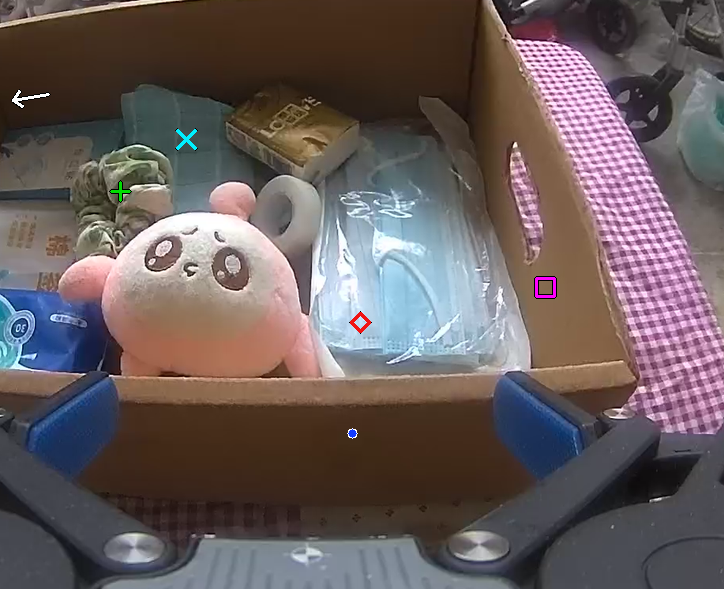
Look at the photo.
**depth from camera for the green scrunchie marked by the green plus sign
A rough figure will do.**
12 in

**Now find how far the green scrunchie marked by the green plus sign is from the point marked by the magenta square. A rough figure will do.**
9 in

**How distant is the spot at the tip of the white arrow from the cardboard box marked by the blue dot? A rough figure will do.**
14 in

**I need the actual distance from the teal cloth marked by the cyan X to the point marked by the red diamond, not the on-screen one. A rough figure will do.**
7 in

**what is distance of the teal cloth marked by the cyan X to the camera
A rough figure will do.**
14 in

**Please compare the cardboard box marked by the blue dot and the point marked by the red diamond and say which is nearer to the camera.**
the cardboard box marked by the blue dot

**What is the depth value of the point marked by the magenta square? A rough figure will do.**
10 in

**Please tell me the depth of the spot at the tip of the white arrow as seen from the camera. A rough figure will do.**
14 in

